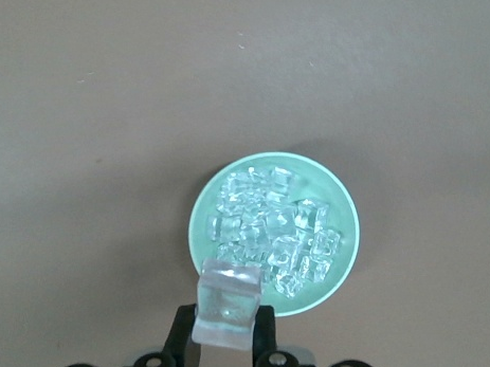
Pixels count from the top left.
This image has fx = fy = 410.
If the green bowl at <316, 183> were pushed to the ice at <230, 288>, would it move closer to the viewer or farther from the viewer? -> closer
Against the green bowl at <316, 183>, is the ice at <230, 288> positioned right or left in this shot? -> left
Taking the ice at <230, 288> as the starting point, is the green bowl at <316, 183> up or down in the frame? -> up
Does the width of the ice at <230, 288> exceed 1 cm? -> yep
